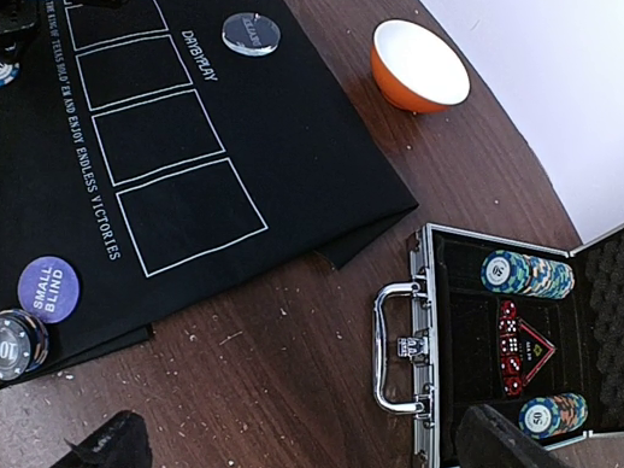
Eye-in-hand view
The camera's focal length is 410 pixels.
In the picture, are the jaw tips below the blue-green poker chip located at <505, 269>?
yes

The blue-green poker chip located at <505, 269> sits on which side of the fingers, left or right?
right

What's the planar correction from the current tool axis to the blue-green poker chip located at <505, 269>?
19.1 cm right; 9.2 cm down

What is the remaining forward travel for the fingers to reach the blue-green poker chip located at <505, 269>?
23.4 cm

